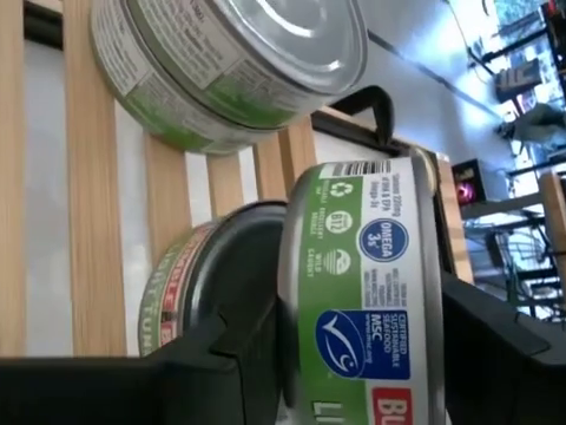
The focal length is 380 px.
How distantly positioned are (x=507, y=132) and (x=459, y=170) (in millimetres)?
2284

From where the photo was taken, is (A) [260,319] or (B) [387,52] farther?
(B) [387,52]

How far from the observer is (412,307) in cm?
7.2

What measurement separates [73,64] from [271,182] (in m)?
0.092

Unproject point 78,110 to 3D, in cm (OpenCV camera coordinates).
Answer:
(-6.8, -3.4, 13.4)

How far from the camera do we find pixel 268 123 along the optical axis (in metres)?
0.136

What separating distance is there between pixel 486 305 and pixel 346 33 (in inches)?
4.46

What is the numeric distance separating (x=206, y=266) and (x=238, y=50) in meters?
0.063

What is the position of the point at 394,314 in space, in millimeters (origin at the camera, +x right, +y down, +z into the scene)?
(22, 20, 73)

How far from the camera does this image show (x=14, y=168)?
4.64 inches

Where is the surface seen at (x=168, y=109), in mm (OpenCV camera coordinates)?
(-39, -35, 134)

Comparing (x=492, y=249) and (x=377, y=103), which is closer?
(x=377, y=103)

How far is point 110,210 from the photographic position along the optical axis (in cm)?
13.3

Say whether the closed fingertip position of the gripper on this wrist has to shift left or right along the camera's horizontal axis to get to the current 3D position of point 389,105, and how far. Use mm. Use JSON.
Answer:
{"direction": "right", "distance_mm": 143}

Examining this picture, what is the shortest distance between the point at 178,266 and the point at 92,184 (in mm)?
40

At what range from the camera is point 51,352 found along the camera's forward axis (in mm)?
260

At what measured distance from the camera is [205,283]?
0.116 meters

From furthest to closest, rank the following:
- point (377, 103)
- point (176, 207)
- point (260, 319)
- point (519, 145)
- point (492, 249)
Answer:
point (519, 145)
point (492, 249)
point (377, 103)
point (176, 207)
point (260, 319)

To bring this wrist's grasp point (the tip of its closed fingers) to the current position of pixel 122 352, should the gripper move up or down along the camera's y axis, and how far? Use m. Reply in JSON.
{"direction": "down", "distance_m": 0.024}

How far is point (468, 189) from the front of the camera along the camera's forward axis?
2031mm

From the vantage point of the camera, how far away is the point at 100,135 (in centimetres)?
13.6

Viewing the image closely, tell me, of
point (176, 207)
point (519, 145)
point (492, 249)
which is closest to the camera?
point (176, 207)

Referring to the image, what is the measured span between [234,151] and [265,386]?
10.8 cm

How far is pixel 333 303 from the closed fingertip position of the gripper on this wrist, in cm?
3.3

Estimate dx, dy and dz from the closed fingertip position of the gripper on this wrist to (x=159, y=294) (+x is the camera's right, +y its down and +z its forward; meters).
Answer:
(-0.058, 0.006, 0.015)

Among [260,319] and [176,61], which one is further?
[176,61]

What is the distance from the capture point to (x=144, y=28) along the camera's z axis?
0.117 m
